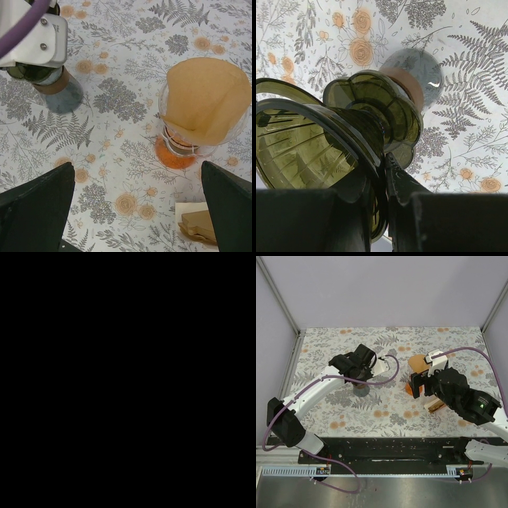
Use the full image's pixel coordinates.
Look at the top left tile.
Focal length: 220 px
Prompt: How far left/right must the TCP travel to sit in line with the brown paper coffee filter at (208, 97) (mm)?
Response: In the left-right direction, the brown paper coffee filter at (208, 97) is displaced from the claw by 93 mm to the right.

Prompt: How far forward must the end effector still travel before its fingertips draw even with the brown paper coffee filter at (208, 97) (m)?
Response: Ignoring sideways offset, the brown paper coffee filter at (208, 97) is ahead of the fingertips along the approach axis by 0.149 m.

